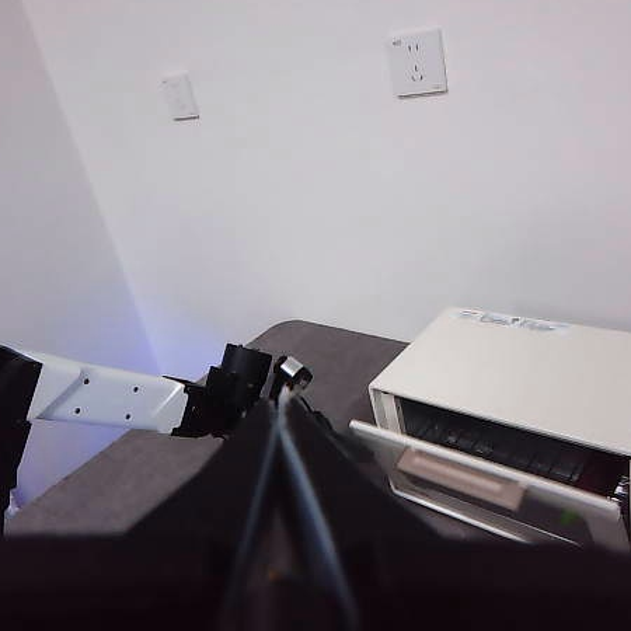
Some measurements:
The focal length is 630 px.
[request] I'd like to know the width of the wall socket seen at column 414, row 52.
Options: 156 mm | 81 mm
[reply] 81 mm
